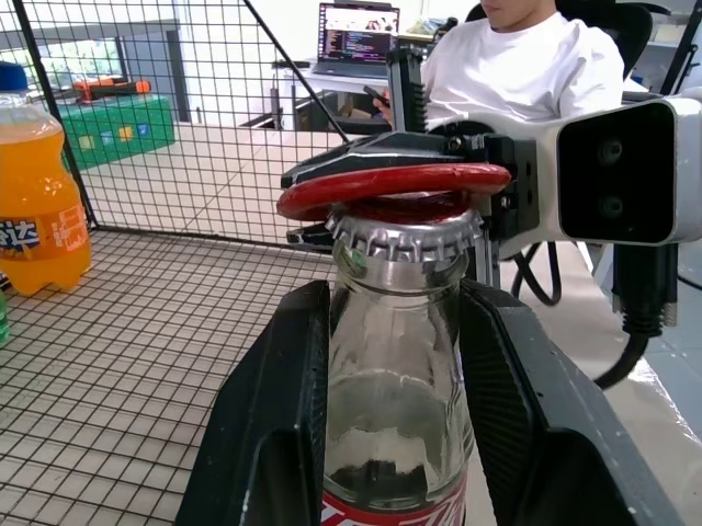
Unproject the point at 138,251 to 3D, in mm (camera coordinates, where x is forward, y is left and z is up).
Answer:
(407, 203, 10)

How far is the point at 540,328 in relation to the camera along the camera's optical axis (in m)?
0.074

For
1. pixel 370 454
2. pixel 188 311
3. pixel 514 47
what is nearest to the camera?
pixel 370 454

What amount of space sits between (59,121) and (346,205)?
40.0 centimetres

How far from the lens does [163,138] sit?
27.31 inches

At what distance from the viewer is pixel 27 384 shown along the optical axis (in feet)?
0.864

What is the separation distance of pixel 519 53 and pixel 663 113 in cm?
97.5

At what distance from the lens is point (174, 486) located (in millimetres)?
210

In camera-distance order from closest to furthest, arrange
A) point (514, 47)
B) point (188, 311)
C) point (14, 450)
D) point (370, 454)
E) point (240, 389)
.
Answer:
1. point (240, 389)
2. point (370, 454)
3. point (14, 450)
4. point (188, 311)
5. point (514, 47)

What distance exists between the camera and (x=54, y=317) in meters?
0.320

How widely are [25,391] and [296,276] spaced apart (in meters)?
0.199

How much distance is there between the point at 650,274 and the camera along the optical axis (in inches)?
5.46

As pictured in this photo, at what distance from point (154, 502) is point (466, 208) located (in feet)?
0.690

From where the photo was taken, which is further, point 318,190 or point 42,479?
point 42,479

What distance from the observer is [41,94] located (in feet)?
1.206

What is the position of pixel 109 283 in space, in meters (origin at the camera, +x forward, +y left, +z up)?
(0.363, 0.207, -0.018)

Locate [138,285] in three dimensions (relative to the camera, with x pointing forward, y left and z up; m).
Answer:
(0.360, 0.180, -0.020)

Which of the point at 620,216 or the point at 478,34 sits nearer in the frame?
the point at 620,216

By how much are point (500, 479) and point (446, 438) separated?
0.117 feet

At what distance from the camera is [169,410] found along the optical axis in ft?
0.814

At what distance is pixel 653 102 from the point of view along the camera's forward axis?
11.6 cm

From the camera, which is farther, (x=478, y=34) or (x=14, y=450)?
(x=478, y=34)

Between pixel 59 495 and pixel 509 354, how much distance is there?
236 millimetres
